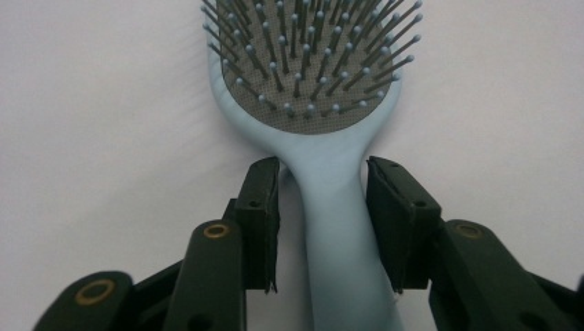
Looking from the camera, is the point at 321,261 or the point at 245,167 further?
the point at 245,167

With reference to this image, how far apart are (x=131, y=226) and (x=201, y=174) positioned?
0.03 m

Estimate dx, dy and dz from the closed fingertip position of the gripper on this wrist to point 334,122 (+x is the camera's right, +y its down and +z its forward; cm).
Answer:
(0.3, -2.1, -2.4)

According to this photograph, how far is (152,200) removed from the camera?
0.11 metres

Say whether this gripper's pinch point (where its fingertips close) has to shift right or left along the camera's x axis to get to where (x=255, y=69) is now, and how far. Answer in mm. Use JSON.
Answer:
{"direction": "left", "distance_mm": 21}

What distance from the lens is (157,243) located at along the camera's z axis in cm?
10.7

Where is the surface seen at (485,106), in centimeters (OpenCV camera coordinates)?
(7.9, -2.4, 12.1)

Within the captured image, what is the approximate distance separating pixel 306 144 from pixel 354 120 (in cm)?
1.6

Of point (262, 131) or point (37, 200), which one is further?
point (37, 200)

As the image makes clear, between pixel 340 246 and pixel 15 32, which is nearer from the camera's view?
pixel 340 246

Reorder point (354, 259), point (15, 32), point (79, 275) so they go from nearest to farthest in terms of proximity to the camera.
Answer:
1. point (354, 259)
2. point (79, 275)
3. point (15, 32)

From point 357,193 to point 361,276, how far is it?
23mm

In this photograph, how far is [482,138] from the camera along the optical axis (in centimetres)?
11.7

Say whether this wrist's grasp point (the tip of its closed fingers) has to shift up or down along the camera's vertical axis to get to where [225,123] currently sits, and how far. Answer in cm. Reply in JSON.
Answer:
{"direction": "up", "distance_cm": 2.4}

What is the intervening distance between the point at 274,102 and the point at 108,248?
0.261ft

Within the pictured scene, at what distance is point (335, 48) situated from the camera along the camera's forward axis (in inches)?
3.40

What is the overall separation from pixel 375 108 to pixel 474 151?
2.11 inches

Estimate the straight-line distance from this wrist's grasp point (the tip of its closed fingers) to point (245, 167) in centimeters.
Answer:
2.8

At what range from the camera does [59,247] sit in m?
0.11

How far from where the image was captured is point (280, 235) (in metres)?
0.10

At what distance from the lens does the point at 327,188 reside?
0.09m

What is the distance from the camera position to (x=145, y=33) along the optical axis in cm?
13.3

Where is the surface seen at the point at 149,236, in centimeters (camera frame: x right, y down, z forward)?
(-5.2, 2.5, 10.7)

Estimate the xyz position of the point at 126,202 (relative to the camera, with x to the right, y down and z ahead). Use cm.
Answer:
(-6.2, 1.3, 11.1)

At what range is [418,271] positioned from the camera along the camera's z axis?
0.07m

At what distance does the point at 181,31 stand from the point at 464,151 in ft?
0.43

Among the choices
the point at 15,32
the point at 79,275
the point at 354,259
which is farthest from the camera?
the point at 15,32
